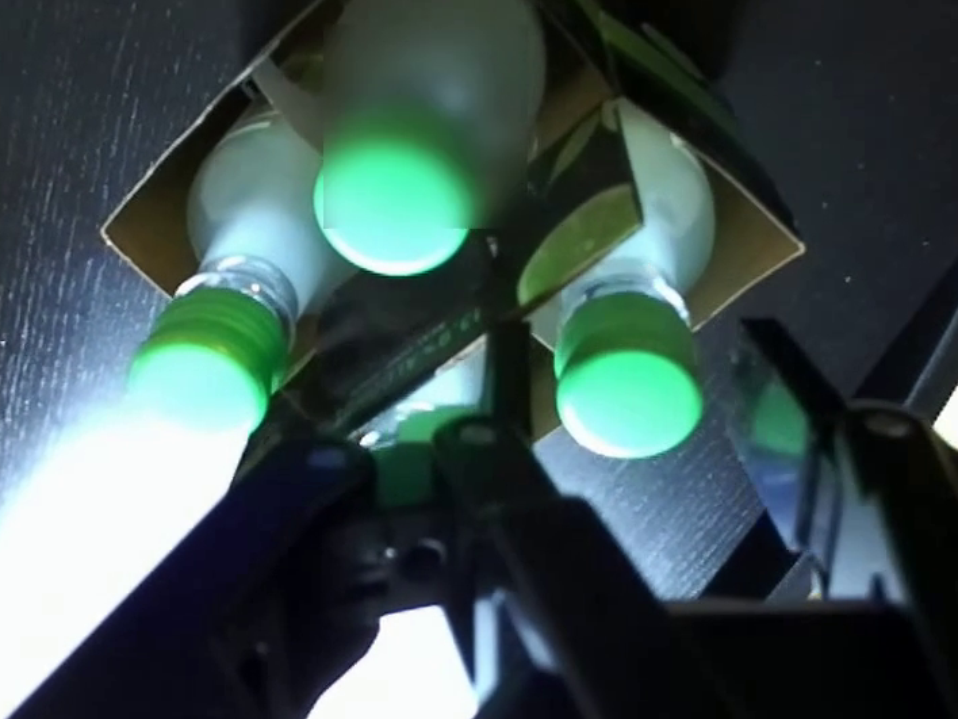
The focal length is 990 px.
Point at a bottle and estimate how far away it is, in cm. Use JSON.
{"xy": [437, 56], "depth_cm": 19.0}
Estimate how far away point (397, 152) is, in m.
0.149
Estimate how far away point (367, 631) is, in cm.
12.0
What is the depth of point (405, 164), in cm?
15.0
